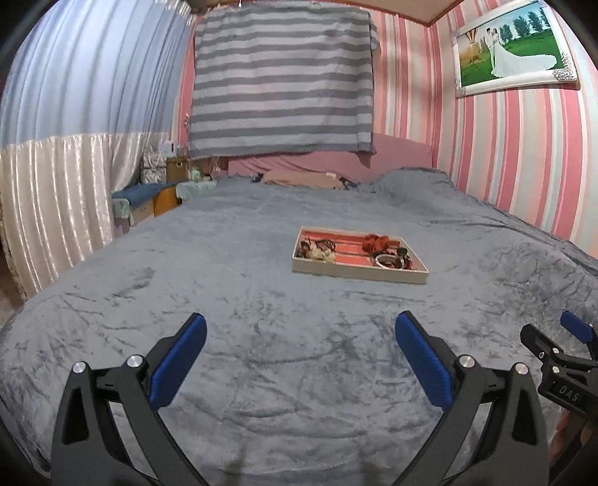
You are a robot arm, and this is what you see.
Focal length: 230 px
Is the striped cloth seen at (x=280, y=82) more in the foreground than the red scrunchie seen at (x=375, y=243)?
Nope
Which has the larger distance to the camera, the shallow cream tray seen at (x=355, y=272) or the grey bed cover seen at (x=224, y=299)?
The shallow cream tray
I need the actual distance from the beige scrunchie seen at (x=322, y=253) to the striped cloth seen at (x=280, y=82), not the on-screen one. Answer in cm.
189.7 cm
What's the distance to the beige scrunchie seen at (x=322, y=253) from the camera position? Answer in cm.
55.7 cm
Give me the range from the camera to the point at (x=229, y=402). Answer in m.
0.211 m
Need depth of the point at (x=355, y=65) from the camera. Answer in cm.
160.3 cm
